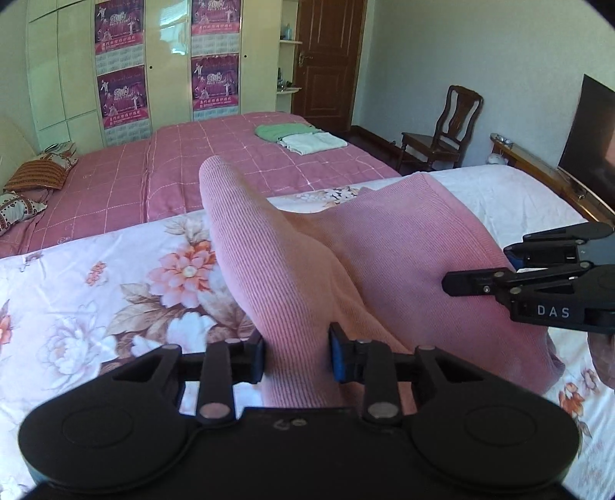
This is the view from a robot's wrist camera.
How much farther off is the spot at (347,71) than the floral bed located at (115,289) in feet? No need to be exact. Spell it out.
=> Eight feet.
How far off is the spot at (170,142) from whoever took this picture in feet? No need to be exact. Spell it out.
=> Four feet.
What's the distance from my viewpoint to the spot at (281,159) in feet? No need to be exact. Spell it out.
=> Four feet.
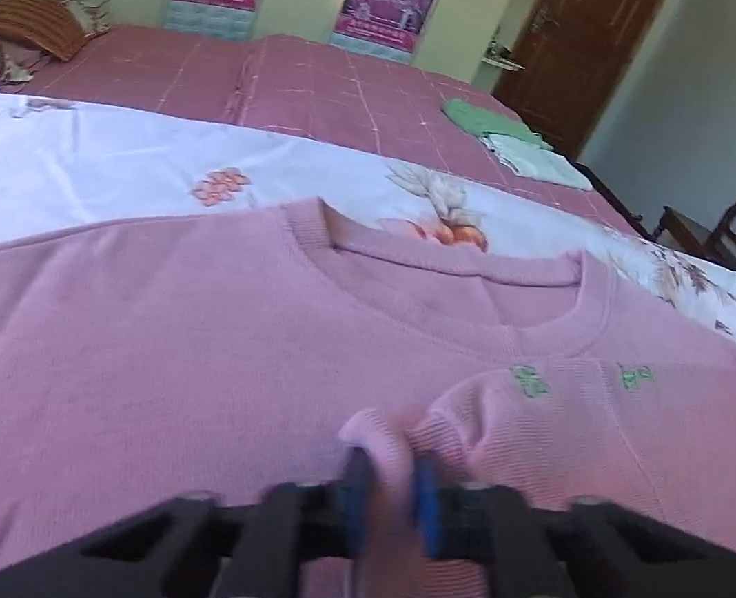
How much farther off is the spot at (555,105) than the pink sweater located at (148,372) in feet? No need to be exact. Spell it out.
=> Nine feet.
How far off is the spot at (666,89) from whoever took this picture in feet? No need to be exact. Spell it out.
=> Eight feet.
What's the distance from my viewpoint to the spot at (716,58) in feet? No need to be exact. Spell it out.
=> Seven feet.
